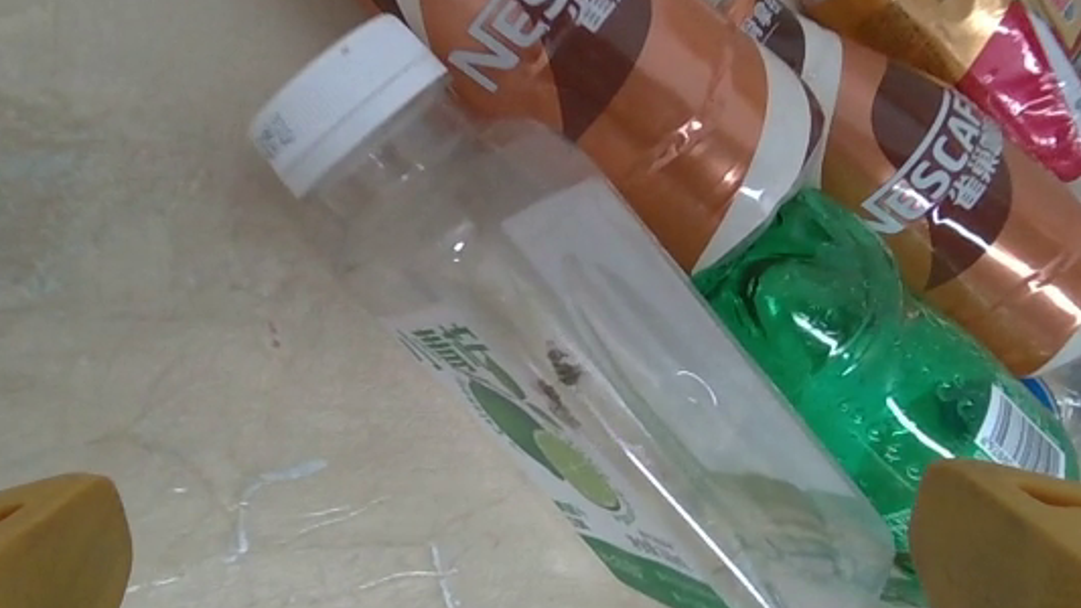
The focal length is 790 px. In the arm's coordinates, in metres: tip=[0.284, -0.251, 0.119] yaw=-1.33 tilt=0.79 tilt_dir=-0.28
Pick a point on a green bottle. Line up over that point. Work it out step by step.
Green bottle: pixel (899, 392)
Spot straight below the gripper: (315, 442)
Gap right in the picture ≈ 0.119 m
Gap up in the picture ≈ 0.012 m
Picture right, in the arm's axes = (cos(yaw), sin(yaw)) = (cos(-1.33), sin(-1.33)) = (0.238, -0.971)
Picture up, in the arm's axes = (-sin(yaw), cos(yaw)) = (0.971, 0.238)
Move = gap right × picture right + gap up × picture up = 0.119 × (0.238, -0.971) + 0.012 × (0.971, 0.238) = (0.040, -0.113) m
Goal = tip + move = (0.284, -0.251) + (0.040, -0.113) = (0.324, -0.364) m
Distance to move = √(0.040² + (-0.113)²) = 0.120 m
Already lined up (within 0.02 m)? 0.120 ≥ 0.02, so no
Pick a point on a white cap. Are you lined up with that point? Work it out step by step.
White cap: pixel (380, 67)
Spot straight below the gripper: (315, 442)
Gap right in the picture ≈ -0.005 m, after correcting for the viewing angle (in raw pixels, the point is right of the landing spot)
Gap up in the picture ≈ 0.071 m
Picture right, in the arm's axes = (cos(yaw), sin(yaw)) = (cos(-1.33), sin(-1.33)) = (0.238, -0.971)
Picture up, in the arm's axes = (-sin(yaw), cos(yaw)) = (0.971, 0.238)
Move = gap right × picture right + gap up × picture up = -0.005 × (0.238, -0.971) + 0.071 × (0.971, 0.238) = (0.068, 0.022) m
Goal = tip + move = (0.284, -0.251) + (0.068, 0.022) = (0.352, -0.229) m
Distance to move = √(0.068² + 0.022²) = 0.071 m
Lined up (within 0.02 m)? 0.071 ≥ 0.02, so no
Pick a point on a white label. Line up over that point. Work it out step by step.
White label: pixel (1011, 438)
Spot straight below the gripper: (315, 442)
Gap right in the picture ≈ 0.151 m
Gap up in the picture ≈ 0.001 m
Picture right, in the arm's axes = (cos(yaw), sin(yaw)) = (cos(-1.33), sin(-1.33)) = (0.238, -0.971)
Picture up, in the arm's axes = (-sin(yaw), cos(yaw)) = (0.971, 0.238)
Move = gap right × picture right + gap up × picture up = 0.151 × (0.238, -0.971) + 0.001 × (0.971, 0.238) = (0.037, -0.146) m
Goal = tip + move = (0.284, -0.251) + (0.037, -0.146) = (0.321, -0.397) m
Distance to move = √(0.037² + (-0.146)²) = 0.151 m
Already lined up (within 0.02 m)? 0.151 ≥ 0.02, so no
